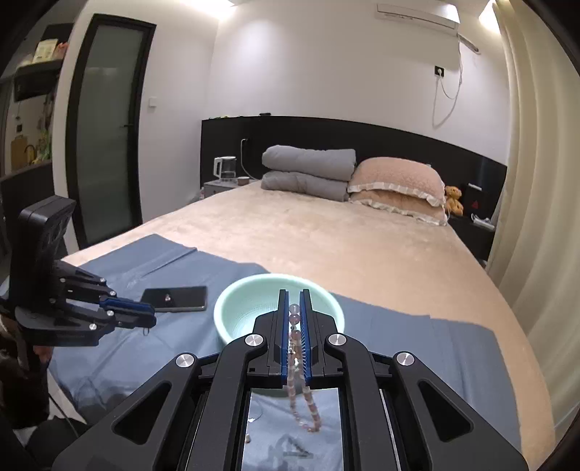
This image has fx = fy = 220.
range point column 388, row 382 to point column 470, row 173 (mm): 1959
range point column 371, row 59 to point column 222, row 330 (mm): 2109
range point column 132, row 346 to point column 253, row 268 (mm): 347
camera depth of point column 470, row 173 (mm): 1279
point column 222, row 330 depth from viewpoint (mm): 291
